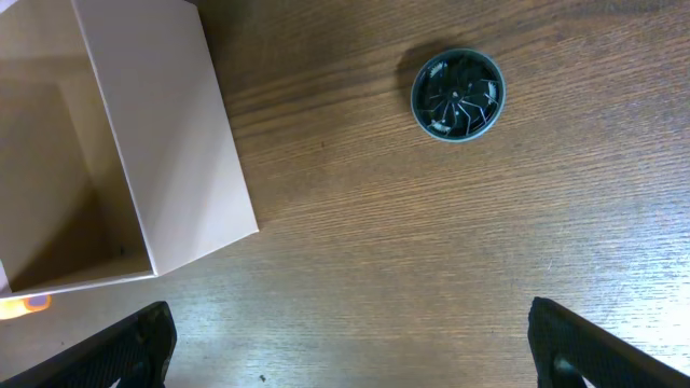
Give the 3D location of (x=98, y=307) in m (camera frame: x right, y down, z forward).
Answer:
(-0.273, 0.129, 0.389)

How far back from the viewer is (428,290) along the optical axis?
0.252 m

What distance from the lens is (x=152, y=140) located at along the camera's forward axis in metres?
0.210

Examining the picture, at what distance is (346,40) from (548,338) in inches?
8.57

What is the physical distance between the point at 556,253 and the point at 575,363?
0.554 feet

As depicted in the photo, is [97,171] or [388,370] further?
[97,171]

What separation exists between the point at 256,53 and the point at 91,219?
24.0 cm

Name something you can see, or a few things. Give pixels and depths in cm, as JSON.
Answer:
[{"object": "dark round disc", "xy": [458, 94], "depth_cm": 19.7}]

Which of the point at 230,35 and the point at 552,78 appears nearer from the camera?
the point at 552,78

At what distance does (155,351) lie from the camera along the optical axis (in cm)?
8.8

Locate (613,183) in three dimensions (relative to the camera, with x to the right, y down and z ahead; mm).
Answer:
(159, -5, 202)

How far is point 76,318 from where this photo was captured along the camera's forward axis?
0.407m

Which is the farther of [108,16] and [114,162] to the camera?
[114,162]

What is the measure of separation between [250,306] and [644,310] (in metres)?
0.284

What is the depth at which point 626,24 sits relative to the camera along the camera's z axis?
0.188 m

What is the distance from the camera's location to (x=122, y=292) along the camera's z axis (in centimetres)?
37.0

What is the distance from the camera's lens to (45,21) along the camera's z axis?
24.7 cm

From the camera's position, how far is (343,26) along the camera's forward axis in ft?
0.792
